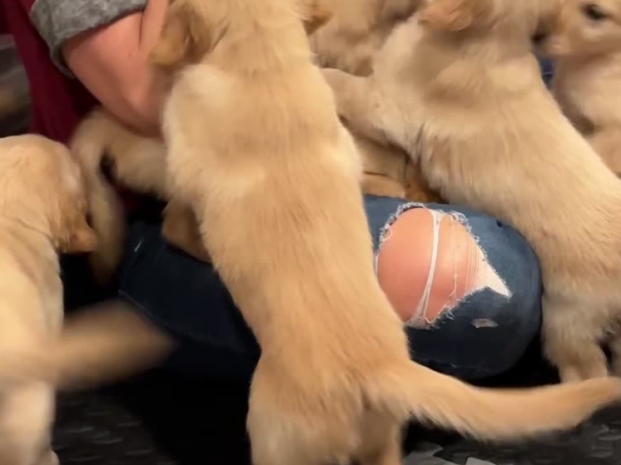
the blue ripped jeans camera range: 1.69 m.
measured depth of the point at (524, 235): 1.70 m.
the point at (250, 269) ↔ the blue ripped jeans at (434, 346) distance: 0.26 m.
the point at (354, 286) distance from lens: 1.52 m.
